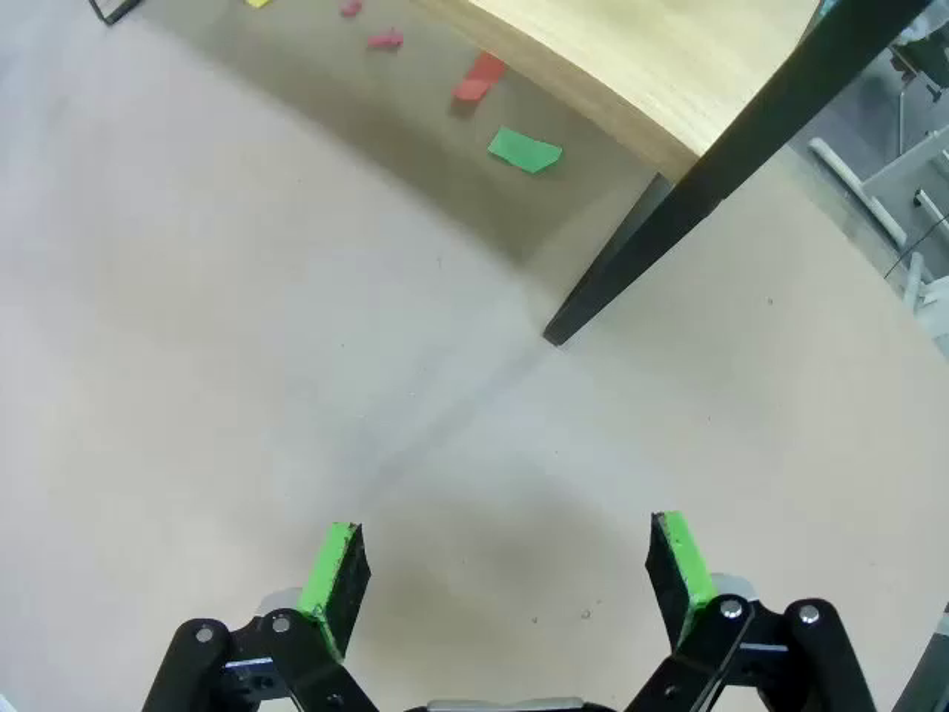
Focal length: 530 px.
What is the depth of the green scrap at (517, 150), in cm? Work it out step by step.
Actual span: about 3.8 cm
Opposite edges: (490, 141), (555, 164)
Apparent span = sqrt((555 - 490)^2 + (164 - 141)^2) = 69 px
Distance = focal length * actual span / apparent span = 530 * 3.8 / 69 = 29.2 cm
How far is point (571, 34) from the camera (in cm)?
11.3
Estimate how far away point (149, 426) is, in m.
0.239
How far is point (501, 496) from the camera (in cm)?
25.4
